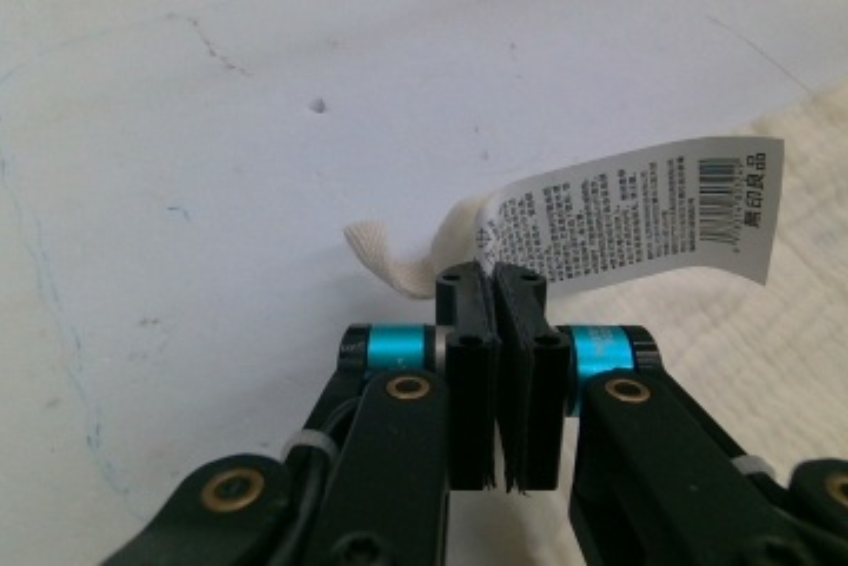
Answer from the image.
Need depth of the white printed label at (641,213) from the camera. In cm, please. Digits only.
12.9
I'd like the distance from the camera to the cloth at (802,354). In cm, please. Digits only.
15.2
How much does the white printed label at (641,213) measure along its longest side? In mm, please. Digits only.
75
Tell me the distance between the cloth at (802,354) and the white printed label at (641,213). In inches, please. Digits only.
2.9
